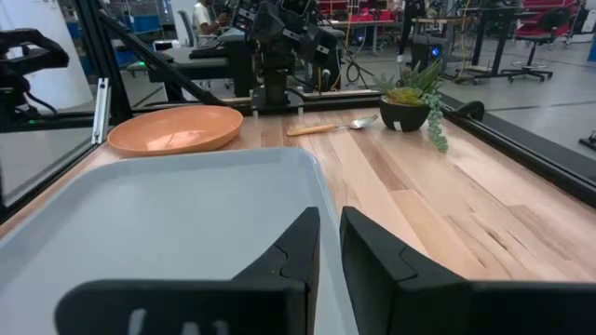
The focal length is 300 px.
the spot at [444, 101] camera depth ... 28in
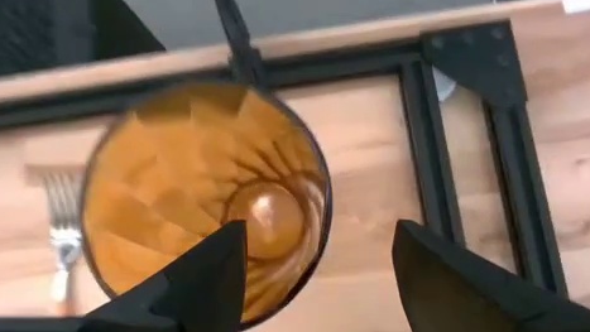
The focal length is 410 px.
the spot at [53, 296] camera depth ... 12in
